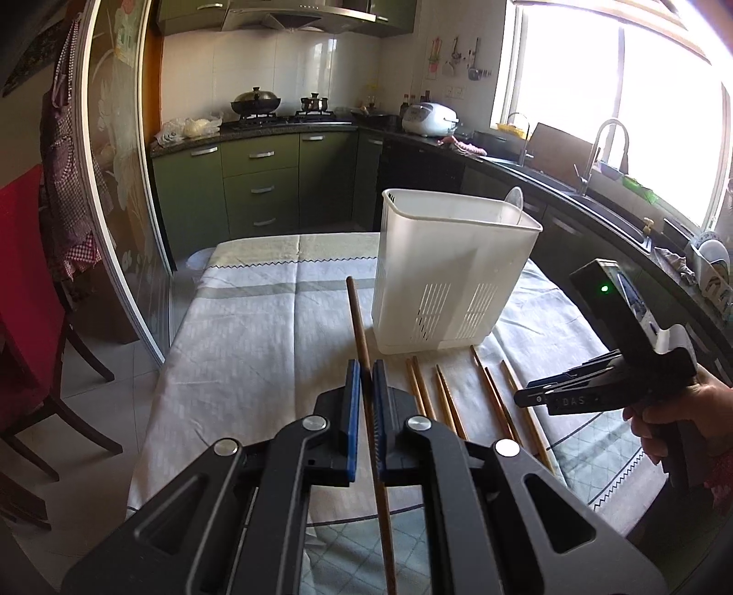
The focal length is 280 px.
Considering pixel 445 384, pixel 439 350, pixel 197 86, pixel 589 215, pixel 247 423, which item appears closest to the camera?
pixel 247 423

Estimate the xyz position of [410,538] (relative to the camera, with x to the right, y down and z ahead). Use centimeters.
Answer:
(3.5, 17.9, 15.3)

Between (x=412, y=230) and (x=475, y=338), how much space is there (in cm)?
16.9

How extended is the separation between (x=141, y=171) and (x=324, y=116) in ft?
4.044

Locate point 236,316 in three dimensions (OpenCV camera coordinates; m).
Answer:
(-0.155, 0.021, 0.316)

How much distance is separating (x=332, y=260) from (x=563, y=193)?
91.4cm

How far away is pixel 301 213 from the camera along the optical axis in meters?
1.778

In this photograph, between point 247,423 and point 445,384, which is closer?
point 247,423

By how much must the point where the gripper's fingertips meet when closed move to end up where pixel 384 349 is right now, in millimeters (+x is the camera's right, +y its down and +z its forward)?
(21, 17, 159)

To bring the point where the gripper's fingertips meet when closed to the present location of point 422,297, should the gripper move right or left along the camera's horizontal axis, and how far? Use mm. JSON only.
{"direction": "right", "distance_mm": 51}

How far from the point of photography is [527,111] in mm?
1190

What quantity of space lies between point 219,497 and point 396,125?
6.487 ft

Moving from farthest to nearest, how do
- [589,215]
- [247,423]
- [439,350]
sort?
[589,215]
[439,350]
[247,423]

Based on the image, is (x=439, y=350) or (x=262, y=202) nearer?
(x=439, y=350)

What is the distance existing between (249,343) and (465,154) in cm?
112.3

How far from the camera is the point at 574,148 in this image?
0.940 metres

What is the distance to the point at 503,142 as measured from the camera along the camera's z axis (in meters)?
1.245

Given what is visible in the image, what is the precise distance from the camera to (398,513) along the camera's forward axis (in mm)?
170

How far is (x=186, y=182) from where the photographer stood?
123.3 cm

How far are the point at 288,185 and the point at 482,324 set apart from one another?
1619 mm

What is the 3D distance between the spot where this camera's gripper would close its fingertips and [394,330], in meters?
0.141

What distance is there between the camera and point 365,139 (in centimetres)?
154.4

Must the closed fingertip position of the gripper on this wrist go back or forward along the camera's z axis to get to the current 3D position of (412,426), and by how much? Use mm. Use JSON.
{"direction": "back", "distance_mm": 54}

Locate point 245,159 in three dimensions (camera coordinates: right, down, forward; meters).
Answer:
(-0.670, -0.795, 1.354)

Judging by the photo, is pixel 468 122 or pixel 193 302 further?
pixel 468 122

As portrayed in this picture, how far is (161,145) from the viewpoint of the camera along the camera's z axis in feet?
3.588

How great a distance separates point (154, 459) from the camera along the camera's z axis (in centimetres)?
16.7
